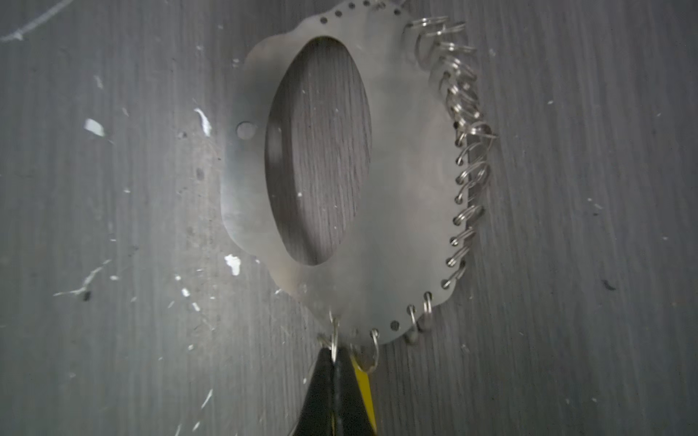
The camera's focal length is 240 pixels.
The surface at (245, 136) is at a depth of 13.5 centimeters.
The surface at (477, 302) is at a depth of 13.1 centimeters.
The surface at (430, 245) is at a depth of 13.0 centimeters.
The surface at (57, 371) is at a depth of 12.5 centimeters.
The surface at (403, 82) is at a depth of 13.7 centimeters.
